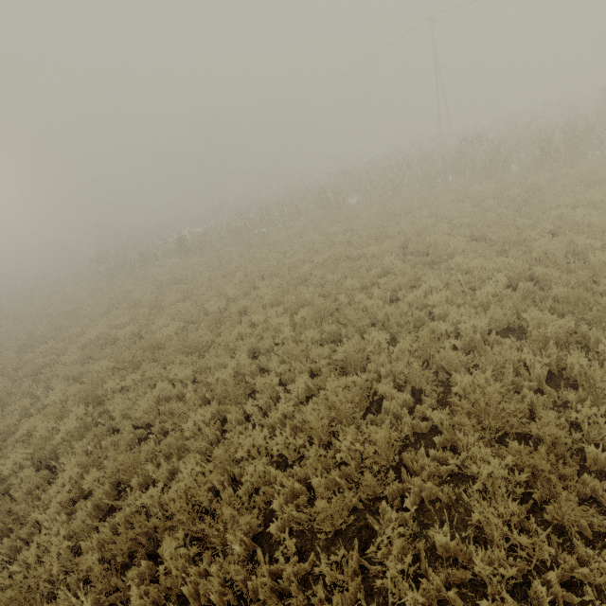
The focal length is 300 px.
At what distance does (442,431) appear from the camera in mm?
4379

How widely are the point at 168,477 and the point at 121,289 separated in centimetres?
1628

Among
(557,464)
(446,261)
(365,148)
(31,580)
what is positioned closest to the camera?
(557,464)

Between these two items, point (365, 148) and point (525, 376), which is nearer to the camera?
point (525, 376)

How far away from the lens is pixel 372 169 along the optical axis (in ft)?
80.9

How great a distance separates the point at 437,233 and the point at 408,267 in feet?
10.8

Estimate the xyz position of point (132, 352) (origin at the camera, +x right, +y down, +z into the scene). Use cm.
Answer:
(-514, 150, 912)

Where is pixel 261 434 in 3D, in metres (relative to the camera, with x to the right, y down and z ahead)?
(-0.65, 2.06, 4.77)

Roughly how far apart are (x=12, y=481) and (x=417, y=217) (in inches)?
580

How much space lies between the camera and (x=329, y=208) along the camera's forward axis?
64.9ft

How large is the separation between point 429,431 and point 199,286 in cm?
1116

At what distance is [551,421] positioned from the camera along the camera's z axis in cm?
395

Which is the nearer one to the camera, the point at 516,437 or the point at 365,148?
the point at 516,437

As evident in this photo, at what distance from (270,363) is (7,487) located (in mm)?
6018

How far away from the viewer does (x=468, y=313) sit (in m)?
6.50

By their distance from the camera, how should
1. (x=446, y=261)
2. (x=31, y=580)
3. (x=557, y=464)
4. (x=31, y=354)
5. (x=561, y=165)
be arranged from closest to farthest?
(x=557, y=464) < (x=31, y=580) < (x=446, y=261) < (x=31, y=354) < (x=561, y=165)

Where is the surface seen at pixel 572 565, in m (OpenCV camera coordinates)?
(2.58, 2.52, 2.90)

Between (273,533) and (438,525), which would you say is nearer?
(438,525)

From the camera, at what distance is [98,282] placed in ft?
73.8

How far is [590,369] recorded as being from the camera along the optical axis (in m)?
4.61

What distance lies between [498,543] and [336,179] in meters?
28.9

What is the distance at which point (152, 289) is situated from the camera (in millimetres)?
15867
